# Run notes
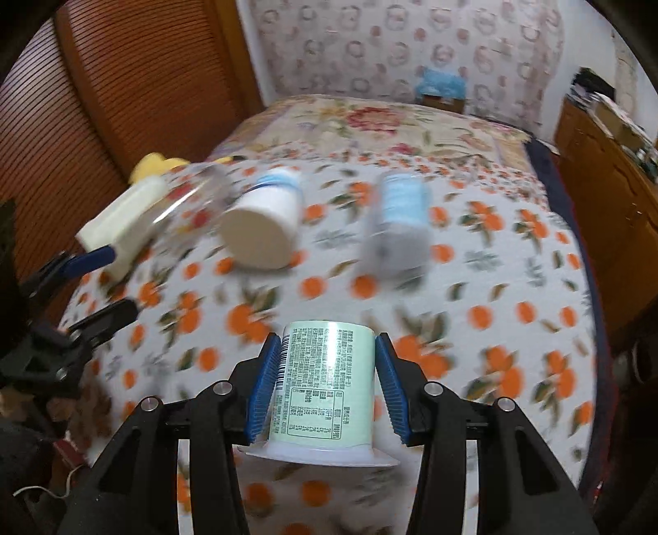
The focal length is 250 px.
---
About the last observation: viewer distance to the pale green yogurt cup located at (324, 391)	3.6in
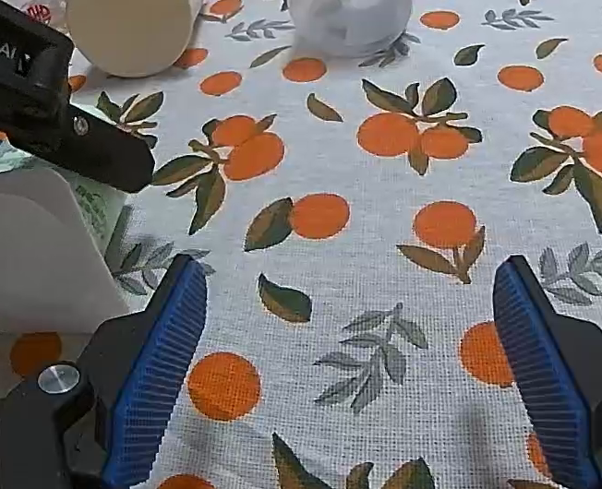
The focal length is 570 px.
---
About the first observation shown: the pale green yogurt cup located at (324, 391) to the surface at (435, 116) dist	50.4in
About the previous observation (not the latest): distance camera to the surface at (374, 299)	7.9in
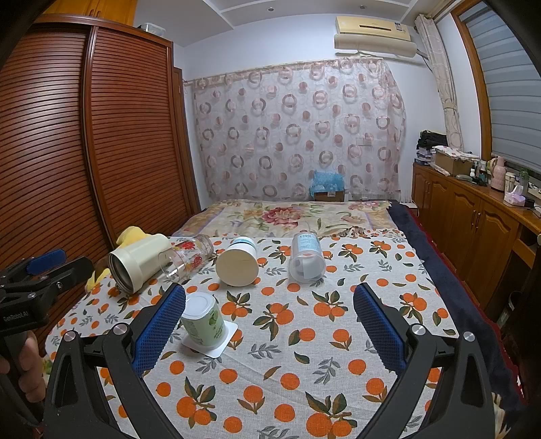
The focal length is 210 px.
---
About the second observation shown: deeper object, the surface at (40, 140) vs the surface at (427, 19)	The surface at (427, 19)
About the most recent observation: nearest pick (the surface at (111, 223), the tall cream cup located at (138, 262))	The tall cream cup located at (138, 262)
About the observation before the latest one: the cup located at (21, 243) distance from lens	6.0in
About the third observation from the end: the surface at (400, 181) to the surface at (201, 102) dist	45.0in
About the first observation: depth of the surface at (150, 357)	7.7in
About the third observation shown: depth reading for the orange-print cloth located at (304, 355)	8.2in
